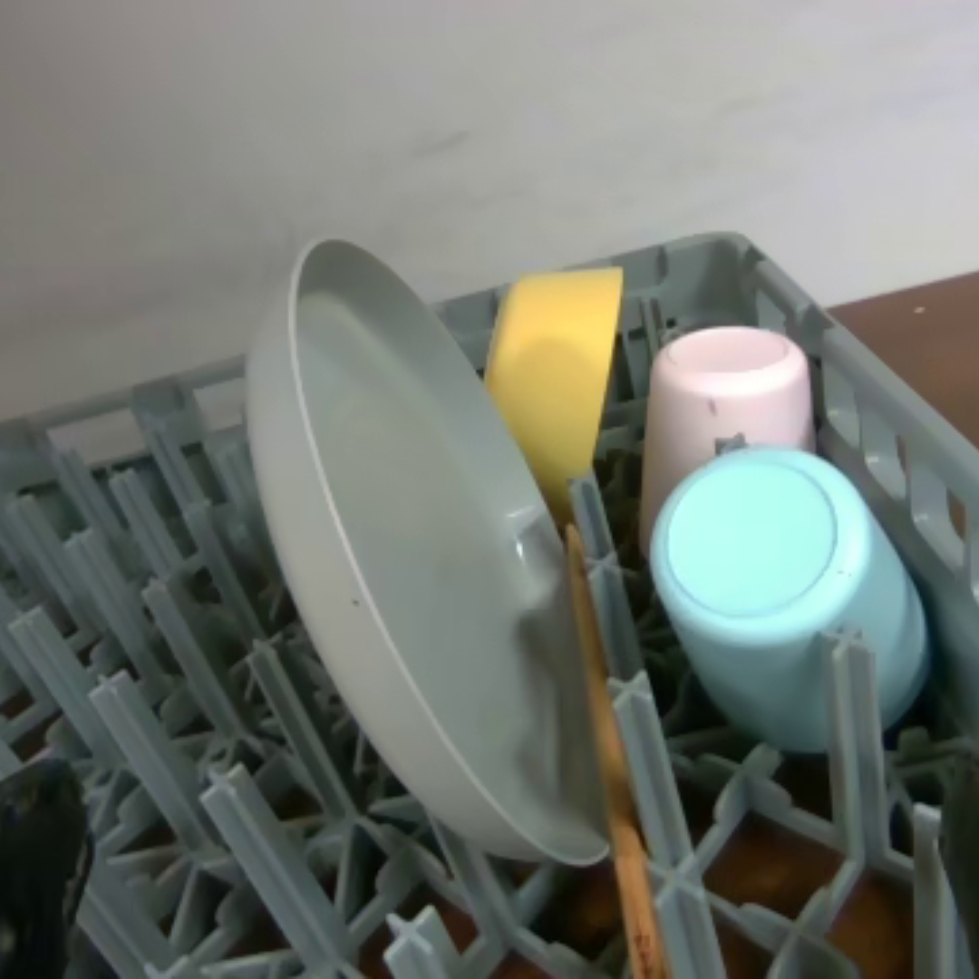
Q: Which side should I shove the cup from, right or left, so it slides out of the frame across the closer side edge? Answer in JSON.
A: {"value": "left"}
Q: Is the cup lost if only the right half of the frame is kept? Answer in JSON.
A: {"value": "no"}
